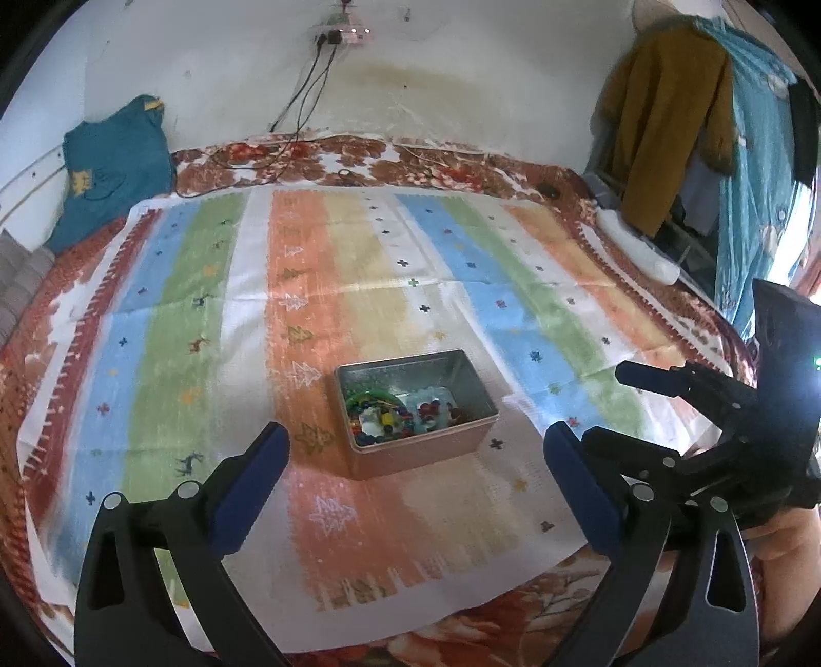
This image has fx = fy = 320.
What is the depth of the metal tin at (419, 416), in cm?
32.3
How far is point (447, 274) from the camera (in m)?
0.550
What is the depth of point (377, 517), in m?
0.253
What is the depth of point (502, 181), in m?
0.984
